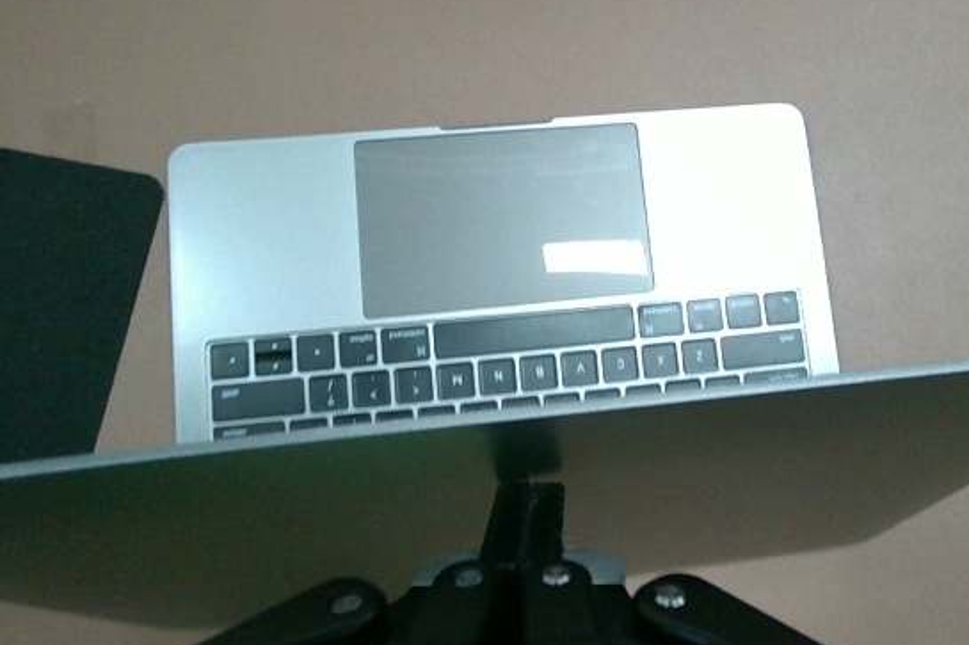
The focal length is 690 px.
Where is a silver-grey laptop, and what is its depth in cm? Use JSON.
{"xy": [368, 279], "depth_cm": 31.5}
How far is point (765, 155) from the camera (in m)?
0.339
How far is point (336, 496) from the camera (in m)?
0.161
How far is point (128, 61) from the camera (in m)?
0.327
